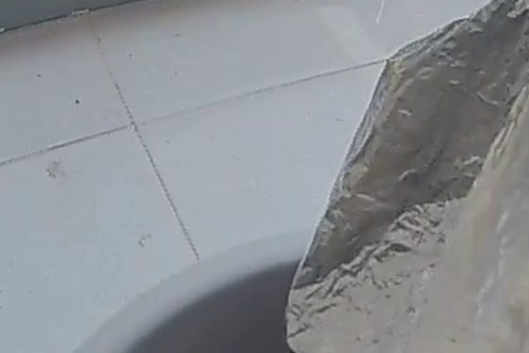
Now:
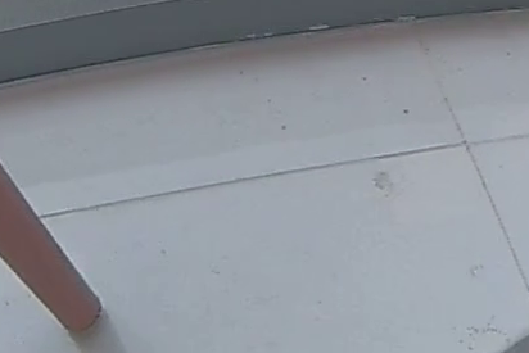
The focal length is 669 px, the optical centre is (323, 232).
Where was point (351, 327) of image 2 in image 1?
[29, 311]
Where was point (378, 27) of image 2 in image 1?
[52, 24]
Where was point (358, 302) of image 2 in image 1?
[35, 286]
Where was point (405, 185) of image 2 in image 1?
[75, 171]
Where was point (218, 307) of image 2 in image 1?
out of view
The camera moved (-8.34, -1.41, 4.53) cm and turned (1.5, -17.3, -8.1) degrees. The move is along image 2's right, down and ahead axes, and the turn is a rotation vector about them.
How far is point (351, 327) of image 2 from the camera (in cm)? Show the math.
Same point in image 1: (29, 311)
Lens distortion: too large to triangulate
Estimated depth ≈ 40.5 cm
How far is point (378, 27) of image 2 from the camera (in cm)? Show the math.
Same point in image 1: (52, 24)
Lens distortion: too large to triangulate
Estimated depth ≈ 55.0 cm
